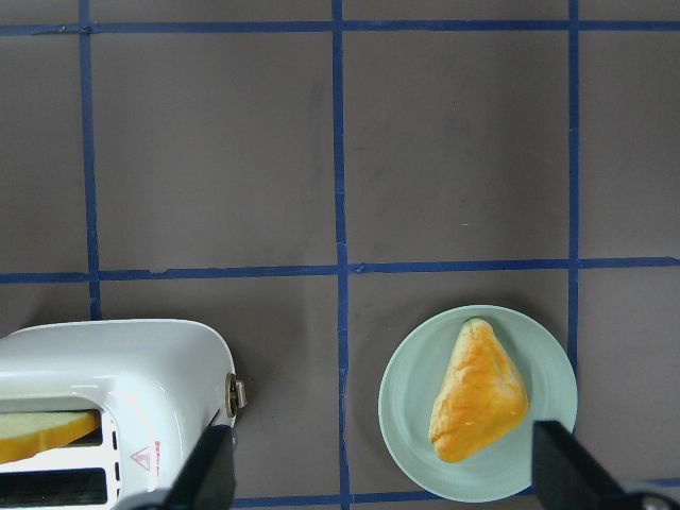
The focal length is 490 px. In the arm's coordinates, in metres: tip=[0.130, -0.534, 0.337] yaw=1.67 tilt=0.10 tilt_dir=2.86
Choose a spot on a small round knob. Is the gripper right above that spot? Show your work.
Small round knob: pixel (236, 391)
Where the gripper would land: (344, 311)
Offset right in the picture ≈ -0.102 m
Offset up in the picture ≈ -0.066 m
Picture right, in the arm's axes = (cos(yaw), sin(yaw)) = (cos(1.67), sin(1.67)) = (-0.099, 0.995)
Picture up, in the arm's axes = (-sin(yaw), cos(yaw)) = (-0.995, -0.099)
Move = offset right × picture right + offset up × picture up = -0.102 × (-0.099, 0.995) + (-0.066) × (-0.995, -0.099) = (0.076, -0.095) m
Goal = tip + move = (0.130, -0.534) + (0.076, -0.095) = (0.206, -0.629) m
Length of the move = √(0.076² + (-0.095)²) = 0.122 m
Lined up (within 0.02 m)? 0.122 ≥ 0.02, so no
